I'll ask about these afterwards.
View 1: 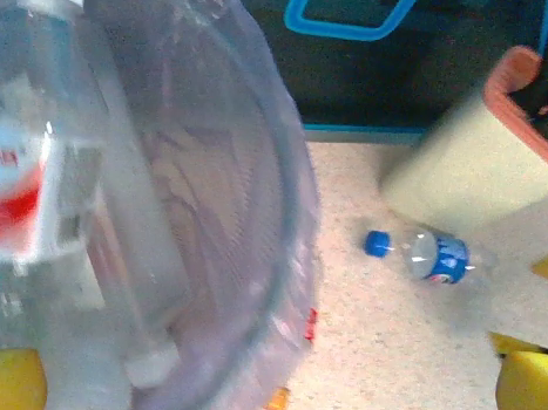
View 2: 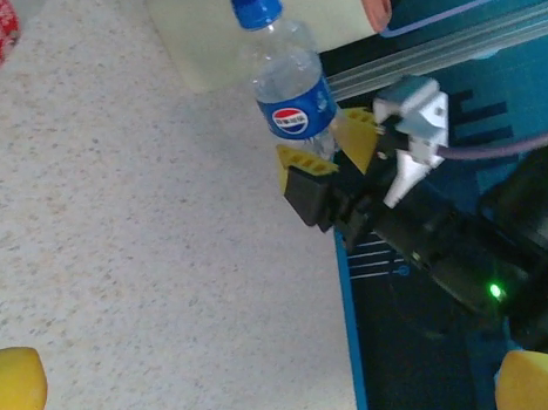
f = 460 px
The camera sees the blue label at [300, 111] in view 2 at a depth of 34 centimeters.
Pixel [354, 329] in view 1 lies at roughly 50 centimeters from the camera.
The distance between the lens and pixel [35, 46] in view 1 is 17 centimeters.
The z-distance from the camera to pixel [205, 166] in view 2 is 48 centimeters.
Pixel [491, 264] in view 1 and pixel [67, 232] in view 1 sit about 58 centimeters from each other.
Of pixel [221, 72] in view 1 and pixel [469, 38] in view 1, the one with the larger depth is pixel [469, 38] in view 1.
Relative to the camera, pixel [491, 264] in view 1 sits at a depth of 62 centimeters.
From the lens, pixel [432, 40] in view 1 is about 53 centimeters away.
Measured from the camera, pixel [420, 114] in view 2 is 29 centimeters away.
